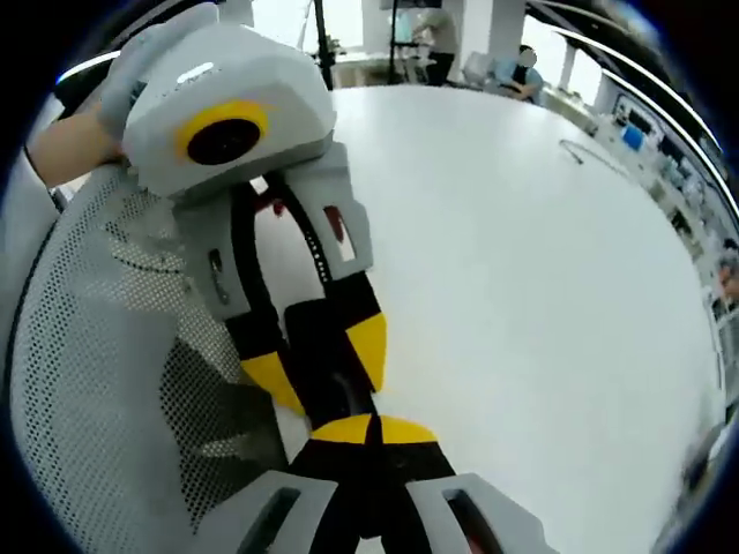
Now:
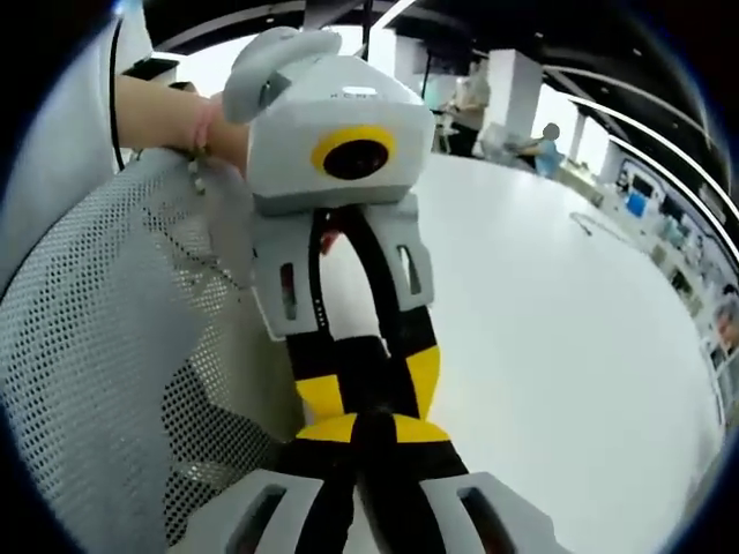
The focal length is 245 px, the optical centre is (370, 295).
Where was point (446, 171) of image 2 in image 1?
[422, 102]
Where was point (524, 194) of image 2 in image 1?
[509, 123]
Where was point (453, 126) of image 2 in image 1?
[430, 56]
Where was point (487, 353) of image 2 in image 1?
[467, 305]
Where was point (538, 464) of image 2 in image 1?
[524, 426]
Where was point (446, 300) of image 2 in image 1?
[420, 248]
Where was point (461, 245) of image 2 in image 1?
[437, 182]
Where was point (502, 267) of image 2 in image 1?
[485, 203]
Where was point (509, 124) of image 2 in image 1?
[492, 52]
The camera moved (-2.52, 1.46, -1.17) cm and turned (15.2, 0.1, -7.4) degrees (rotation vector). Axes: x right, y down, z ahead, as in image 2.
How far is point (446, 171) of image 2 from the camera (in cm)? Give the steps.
Match in image 1: (422, 102)
Lens distortion: too large to triangulate
Estimated depth ≈ 52.6 cm
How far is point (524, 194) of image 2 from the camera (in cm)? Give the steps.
Match in image 1: (509, 123)
Lens distortion: too large to triangulate
Estimated depth ≈ 49.7 cm
